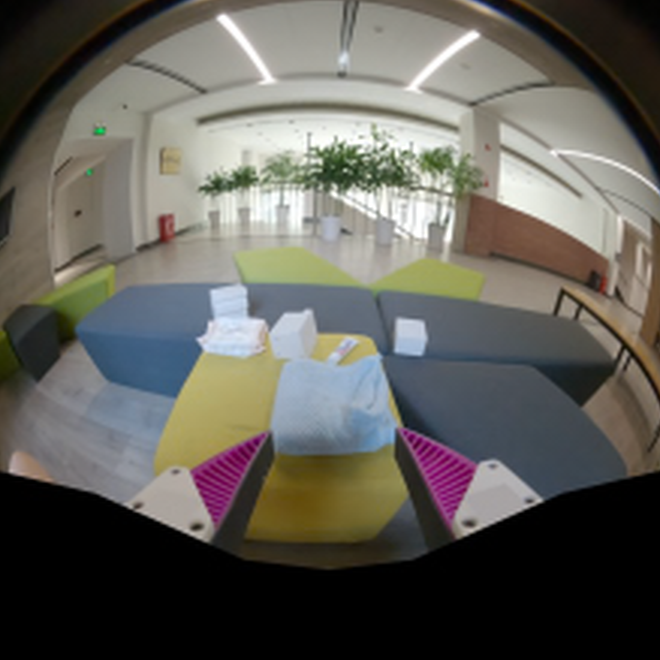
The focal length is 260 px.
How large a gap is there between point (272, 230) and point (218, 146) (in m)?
4.07

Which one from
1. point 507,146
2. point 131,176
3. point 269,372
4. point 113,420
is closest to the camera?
point 269,372

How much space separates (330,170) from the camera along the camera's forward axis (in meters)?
3.58

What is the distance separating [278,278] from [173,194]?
219.37 inches

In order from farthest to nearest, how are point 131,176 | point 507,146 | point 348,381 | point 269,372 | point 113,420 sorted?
point 507,146
point 131,176
point 113,420
point 269,372
point 348,381

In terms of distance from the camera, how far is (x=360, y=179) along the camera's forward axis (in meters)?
3.74

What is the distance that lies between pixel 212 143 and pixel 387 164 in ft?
17.77

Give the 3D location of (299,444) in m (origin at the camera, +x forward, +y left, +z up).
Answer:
(0.348, 0.043, -0.162)

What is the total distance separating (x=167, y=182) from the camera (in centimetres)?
426.4

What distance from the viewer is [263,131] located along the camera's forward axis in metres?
5.87

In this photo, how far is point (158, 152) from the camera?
11.799 ft

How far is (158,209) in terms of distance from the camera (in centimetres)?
422.2

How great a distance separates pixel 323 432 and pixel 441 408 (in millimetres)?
304

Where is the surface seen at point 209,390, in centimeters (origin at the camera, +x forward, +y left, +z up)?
(47.1, 23.7, -11.8)

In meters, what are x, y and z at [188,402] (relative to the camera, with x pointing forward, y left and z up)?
(0.438, 0.270, -0.138)

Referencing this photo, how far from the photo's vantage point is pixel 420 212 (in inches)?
189.49

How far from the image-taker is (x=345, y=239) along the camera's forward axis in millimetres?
4301

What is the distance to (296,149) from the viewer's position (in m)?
6.17

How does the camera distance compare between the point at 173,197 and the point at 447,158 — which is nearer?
the point at 447,158

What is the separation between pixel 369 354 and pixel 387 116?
245.21 inches

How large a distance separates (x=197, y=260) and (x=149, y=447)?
119.76 inches

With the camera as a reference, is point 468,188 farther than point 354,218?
No

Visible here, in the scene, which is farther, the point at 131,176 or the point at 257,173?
the point at 257,173
